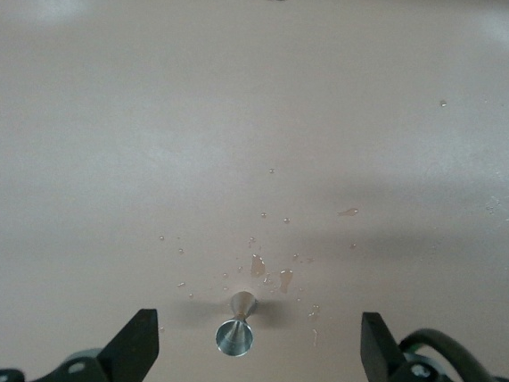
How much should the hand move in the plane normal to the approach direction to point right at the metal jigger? Along its own axes, the gripper should go toward the metal jigger by 52 mm left and 143 mm down.
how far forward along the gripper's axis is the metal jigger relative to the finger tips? Counting only the direction the gripper points, the metal jigger is ahead of the jaw tips by 279 mm.
